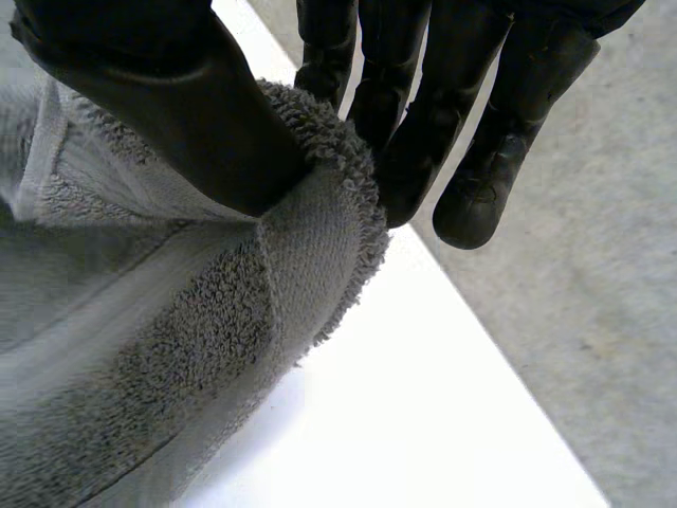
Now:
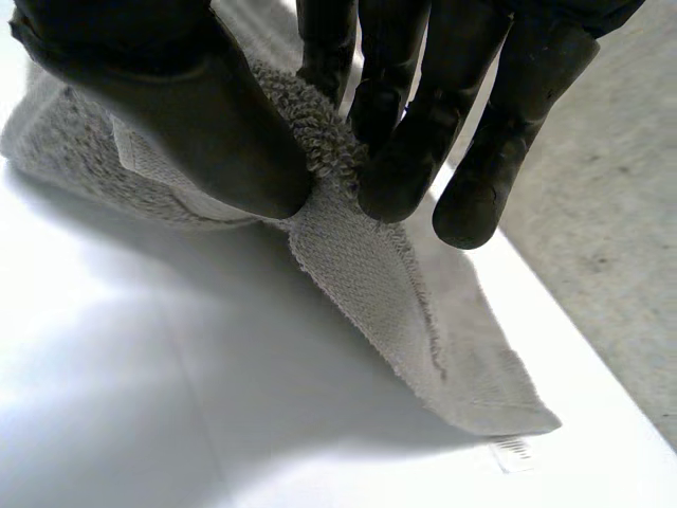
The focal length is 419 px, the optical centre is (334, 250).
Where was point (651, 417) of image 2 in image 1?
[515, 368]
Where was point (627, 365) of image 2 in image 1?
[500, 329]
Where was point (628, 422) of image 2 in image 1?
[492, 375]
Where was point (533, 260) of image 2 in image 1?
[430, 243]
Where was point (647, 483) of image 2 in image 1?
[494, 421]
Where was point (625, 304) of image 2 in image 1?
[499, 279]
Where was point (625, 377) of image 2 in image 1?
[498, 338]
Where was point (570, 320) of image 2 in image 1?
[459, 293]
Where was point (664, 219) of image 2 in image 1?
[527, 210]
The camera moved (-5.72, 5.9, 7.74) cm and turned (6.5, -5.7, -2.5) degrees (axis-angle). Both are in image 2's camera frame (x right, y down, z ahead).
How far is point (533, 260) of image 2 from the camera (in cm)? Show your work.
In image 1: (430, 243)
Lens distortion: small
Without the rotation = (430, 243) rotated by (-6.5, 5.7, 2.5) degrees = (475, 296)
Shift in x = 475 - 533 = -58 px
Pixels from centre = 475 - 334 = 141 px
Depth = (focal length · move right - pixels from centre · move ahead) / shift = (419 · (-5.72) - 141 · 7.74) / (-58) = (-2396.68 - 1091.34) / (-58) = -3488.02 / (-58) = 60.1 cm
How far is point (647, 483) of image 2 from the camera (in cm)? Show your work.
In image 1: (494, 421)
Lens distortion: small
Without the rotation = (494, 421) rotated by (-6.5, 5.7, 2.5) degrees = (545, 498)
Shift in x = 545 - 647 = -102 px
Pixels from centre = 545 - 334 = 211 px
Depth = (focal length · move right - pixels from centre · move ahead) / shift = (419 · (-5.72) - 211 · 7.74) / (-102) = (-2396.68 - 1633.14) / (-102) = -4029.82 / (-102) = 39.5 cm
